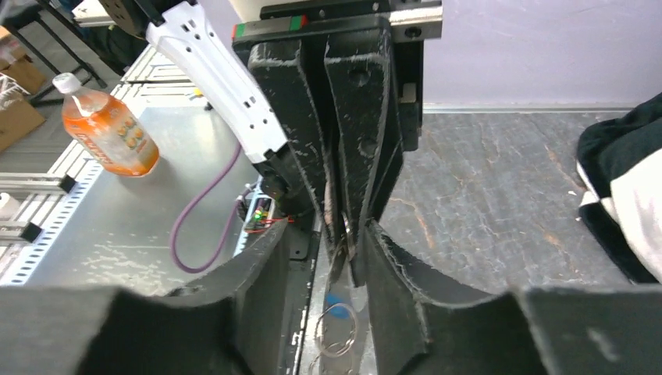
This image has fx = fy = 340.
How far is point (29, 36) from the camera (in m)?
2.341
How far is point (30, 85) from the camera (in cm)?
225.0
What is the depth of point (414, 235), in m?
0.505
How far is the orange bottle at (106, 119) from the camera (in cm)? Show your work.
Actual size ≈ 9.6 cm
Edges: (82, 144), (123, 103)
Size in the image = sqrt((123 - 82)^2 + (144 - 103)^2) = 58 px
Depth = focal length * actual size / size in the image = 340 * 9.6 / 58 = 56.3 cm
